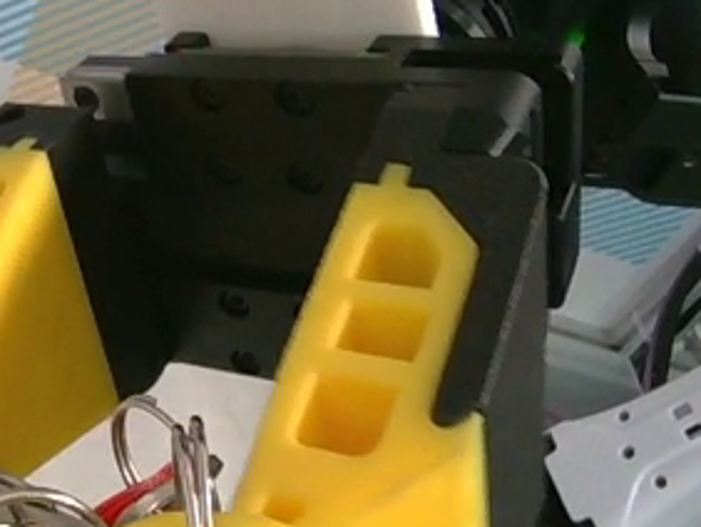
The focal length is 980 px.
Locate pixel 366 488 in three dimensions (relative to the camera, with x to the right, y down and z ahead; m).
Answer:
(0.001, 0.024, 0.109)

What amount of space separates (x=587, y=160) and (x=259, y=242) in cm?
10.0

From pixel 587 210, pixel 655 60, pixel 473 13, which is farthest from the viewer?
pixel 587 210

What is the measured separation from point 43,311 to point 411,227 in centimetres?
6.5

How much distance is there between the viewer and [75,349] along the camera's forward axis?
167 mm

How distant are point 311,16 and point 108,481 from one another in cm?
42.3

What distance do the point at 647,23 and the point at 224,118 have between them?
11.5 cm

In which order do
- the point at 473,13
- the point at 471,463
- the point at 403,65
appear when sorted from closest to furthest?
the point at 471,463, the point at 403,65, the point at 473,13

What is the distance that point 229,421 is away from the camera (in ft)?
2.015

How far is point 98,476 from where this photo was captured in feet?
1.767

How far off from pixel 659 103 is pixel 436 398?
5.56 inches

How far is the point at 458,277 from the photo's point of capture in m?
0.123

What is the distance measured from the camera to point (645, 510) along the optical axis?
45.7cm

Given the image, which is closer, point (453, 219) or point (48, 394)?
point (453, 219)

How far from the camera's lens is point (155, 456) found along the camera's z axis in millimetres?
565

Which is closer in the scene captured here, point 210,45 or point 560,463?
point 210,45

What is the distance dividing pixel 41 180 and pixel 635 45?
0.143 meters

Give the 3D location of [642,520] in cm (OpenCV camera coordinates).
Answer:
(12.5, 11.1, 45.7)

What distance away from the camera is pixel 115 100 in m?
0.173

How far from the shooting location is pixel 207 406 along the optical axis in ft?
2.010

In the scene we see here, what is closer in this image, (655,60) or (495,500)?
(495,500)

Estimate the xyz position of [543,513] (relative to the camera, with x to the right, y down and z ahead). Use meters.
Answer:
(0.086, 0.114, 0.473)

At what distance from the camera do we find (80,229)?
0.165m
